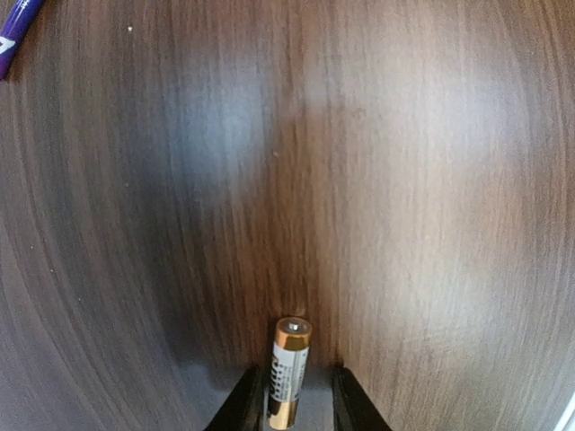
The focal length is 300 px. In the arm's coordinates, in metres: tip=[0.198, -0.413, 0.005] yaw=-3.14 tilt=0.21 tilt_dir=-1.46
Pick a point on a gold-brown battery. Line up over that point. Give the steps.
Gold-brown battery: at (289, 372)
Going straight down, the gripper lands at: (298, 380)
Error right in the picture ~ -0.003 m
Error up in the picture ~ 0.011 m
Picture right, in the arm's axes = (cos(yaw), sin(yaw)) = (cos(-3.14), sin(-3.14)) = (-1.000, -0.002)
Picture up, in the arm's axes = (-sin(yaw), cos(yaw)) = (0.002, -1.000)
Move = error right * picture right + error up * picture up = -0.003 * (-1.000, -0.002) + 0.011 * (0.002, -1.000) = (0.003, -0.011) m
Goal = tip + move = (0.198, -0.413) + (0.003, -0.011) = (0.201, -0.424) m
Length of the move = sqrt(0.003**2 + (-0.011)**2) = 0.011 m
Already lined up (within 0.02 m)? 0.011 < 0.02, so yes
